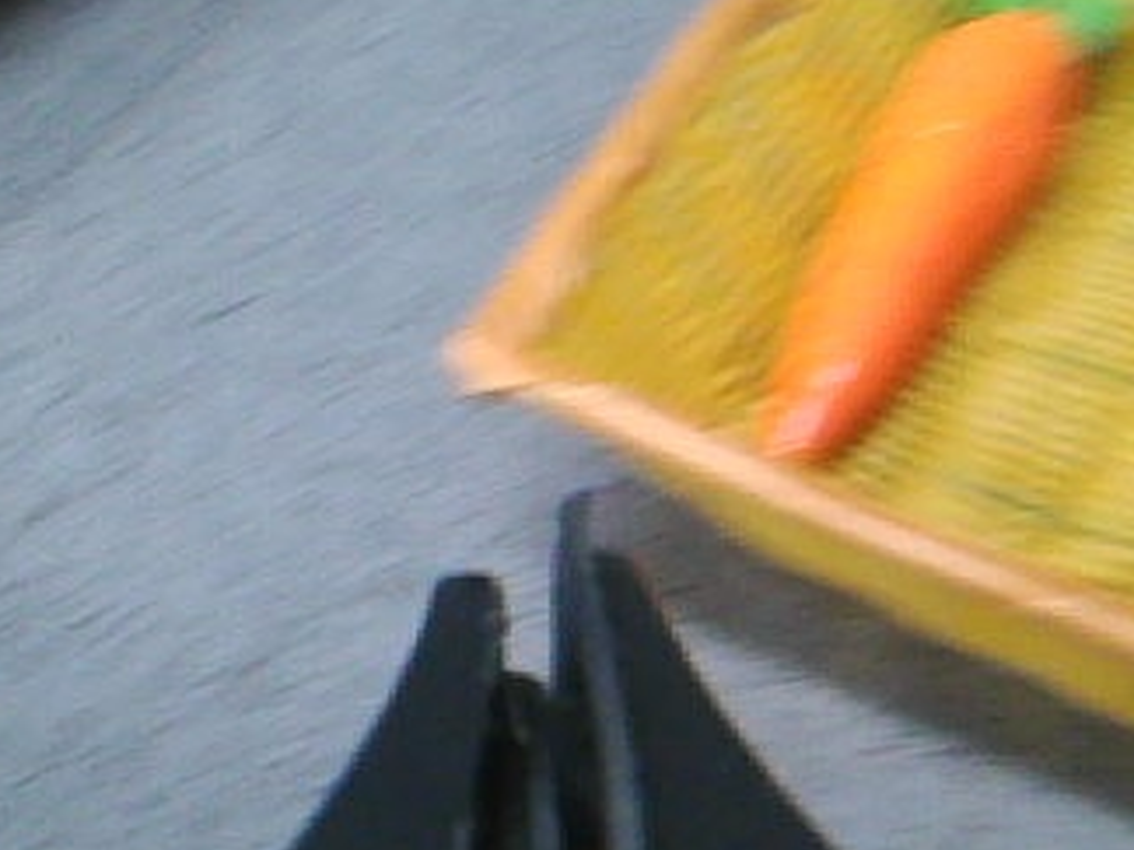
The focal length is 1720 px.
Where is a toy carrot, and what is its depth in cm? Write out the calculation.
Pixel: (967, 131)
Edge pixels: (880, 108), (1032, 202)
Span in the image = √((1032 - 880)² + (202 - 108)²) = 179 px
Physical span ≈ 4.1 cm
Depth = focal length · physical span / span in the image = 1720 · 4.1 / 179 = 39.4 cm
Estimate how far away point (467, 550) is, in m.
0.366
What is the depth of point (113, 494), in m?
0.381
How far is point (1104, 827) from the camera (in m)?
0.316
